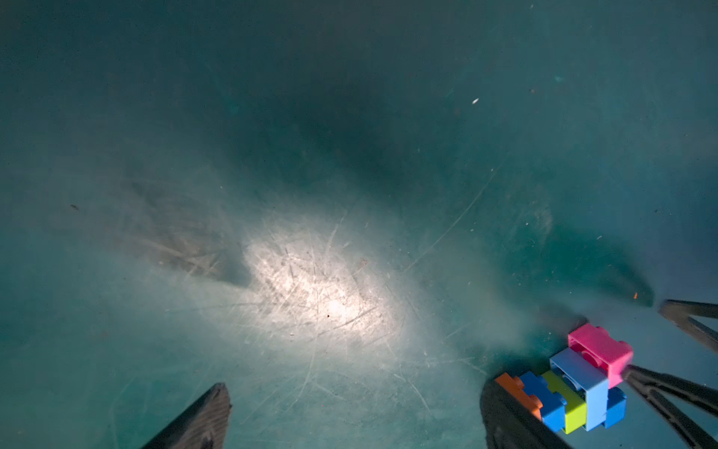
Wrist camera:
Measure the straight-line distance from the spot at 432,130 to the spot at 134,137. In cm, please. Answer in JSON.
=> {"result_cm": 11.8}
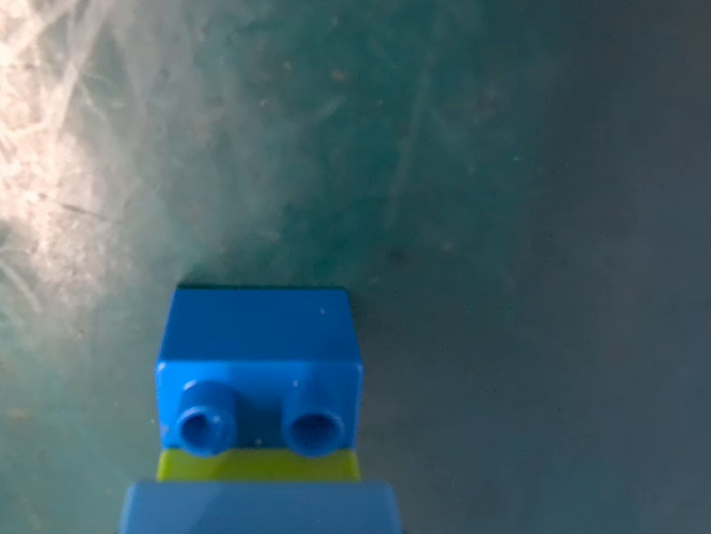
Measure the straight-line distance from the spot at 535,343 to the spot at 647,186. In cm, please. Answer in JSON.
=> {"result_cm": 3.1}
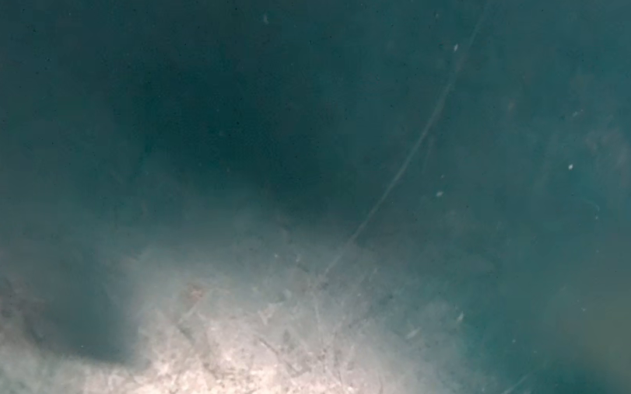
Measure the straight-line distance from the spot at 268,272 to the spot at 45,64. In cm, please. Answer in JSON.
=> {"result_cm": 6.1}
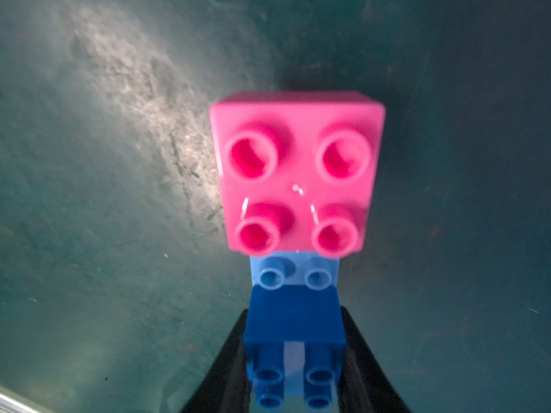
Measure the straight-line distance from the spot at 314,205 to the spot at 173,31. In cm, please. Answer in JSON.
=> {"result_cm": 6.5}
